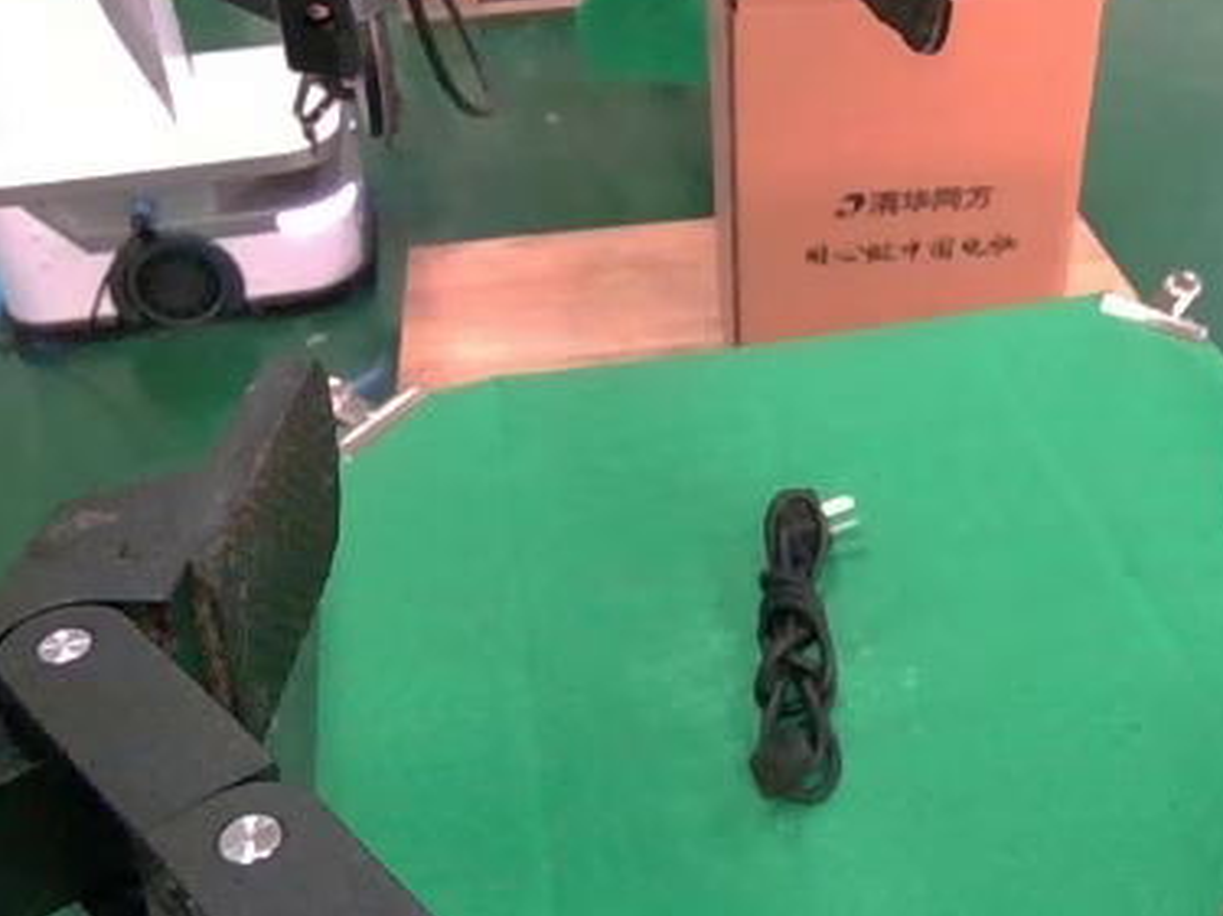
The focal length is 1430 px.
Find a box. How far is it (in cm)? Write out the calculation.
Location: (895, 151)
Edges: (712, 70), (1096, 57)
Span in pixels = √((1096 - 712)² + (70 - 57)²) = 384 px
True span ≈ 40.5 cm
Depth = focal length × true span / span in pixels = 1430 × 40.5 / 384 = 150.8 cm
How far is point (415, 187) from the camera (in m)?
2.465
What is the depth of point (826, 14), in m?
1.454
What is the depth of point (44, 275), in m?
2.122
